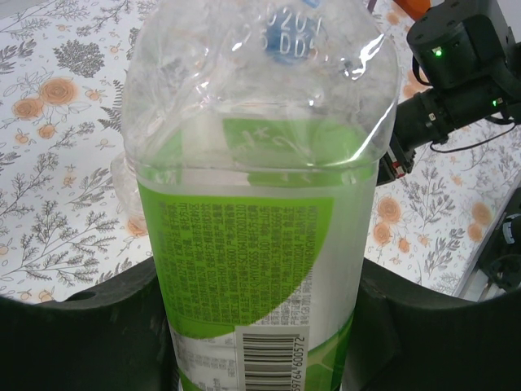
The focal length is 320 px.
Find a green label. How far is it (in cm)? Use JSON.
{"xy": [232, 256], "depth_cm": 6.5}
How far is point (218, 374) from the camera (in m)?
0.080
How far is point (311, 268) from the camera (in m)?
0.066
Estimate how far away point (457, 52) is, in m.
0.286
